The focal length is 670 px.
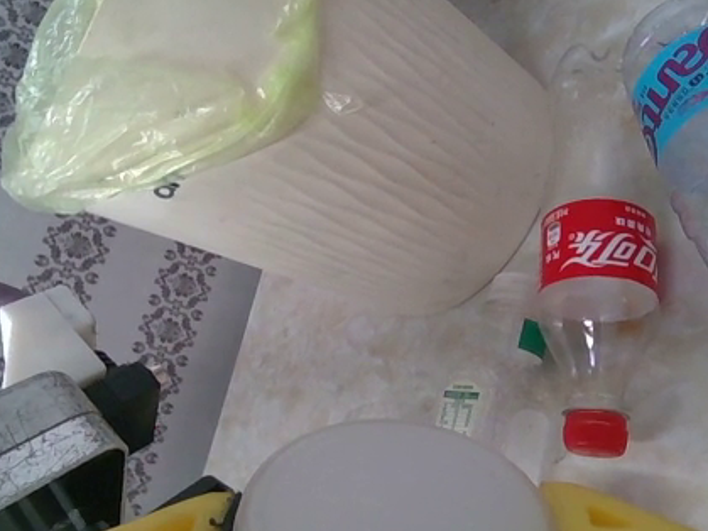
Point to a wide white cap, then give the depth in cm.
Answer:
(387, 530), 7.7 cm

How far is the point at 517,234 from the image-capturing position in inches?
17.85

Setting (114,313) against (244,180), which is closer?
(244,180)

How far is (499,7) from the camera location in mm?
597

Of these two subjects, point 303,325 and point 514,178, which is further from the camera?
point 303,325

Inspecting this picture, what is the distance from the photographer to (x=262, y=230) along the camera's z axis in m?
0.404

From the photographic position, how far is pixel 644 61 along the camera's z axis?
33.0 centimetres

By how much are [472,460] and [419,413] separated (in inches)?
15.91

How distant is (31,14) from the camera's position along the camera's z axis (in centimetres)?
78.1

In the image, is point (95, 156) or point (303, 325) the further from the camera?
point (303, 325)

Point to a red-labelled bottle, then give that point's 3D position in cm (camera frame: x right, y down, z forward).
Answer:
(599,268), at (12.2, 0.1, 32.6)

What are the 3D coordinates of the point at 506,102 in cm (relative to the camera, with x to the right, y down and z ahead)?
(10.1, -10.8, 43.7)

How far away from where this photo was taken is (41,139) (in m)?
0.327

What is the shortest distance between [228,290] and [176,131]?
1.823 ft

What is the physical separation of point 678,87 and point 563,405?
0.183m

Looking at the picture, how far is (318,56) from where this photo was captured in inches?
13.58

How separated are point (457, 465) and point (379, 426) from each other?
13mm

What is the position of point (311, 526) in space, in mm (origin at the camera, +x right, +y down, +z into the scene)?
(-5, 31, 77)

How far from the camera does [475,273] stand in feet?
1.518
